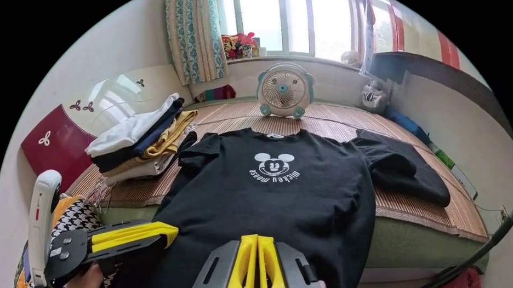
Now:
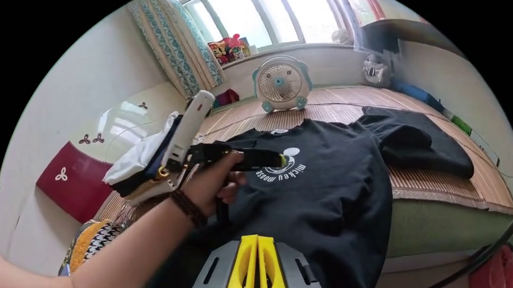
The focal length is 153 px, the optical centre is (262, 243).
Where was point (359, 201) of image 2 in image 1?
[348, 214]
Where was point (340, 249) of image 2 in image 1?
[330, 255]
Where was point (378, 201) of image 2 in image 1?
[363, 216]
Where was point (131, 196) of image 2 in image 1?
[110, 173]
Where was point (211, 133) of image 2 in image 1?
[204, 124]
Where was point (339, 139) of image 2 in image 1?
[332, 155]
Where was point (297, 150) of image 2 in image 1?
[291, 157]
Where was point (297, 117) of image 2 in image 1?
[293, 126]
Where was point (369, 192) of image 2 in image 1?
[356, 207]
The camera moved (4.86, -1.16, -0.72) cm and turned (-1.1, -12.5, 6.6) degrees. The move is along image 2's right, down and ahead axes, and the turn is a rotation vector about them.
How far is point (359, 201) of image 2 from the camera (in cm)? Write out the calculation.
Match in image 1: (348, 214)
Lens distortion: too large to triangulate
Estimated depth ≈ 26.2 cm
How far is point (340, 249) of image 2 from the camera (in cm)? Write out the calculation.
Match in image 1: (330, 255)
Lens distortion: too large to triangulate
Estimated depth ≈ 23.9 cm
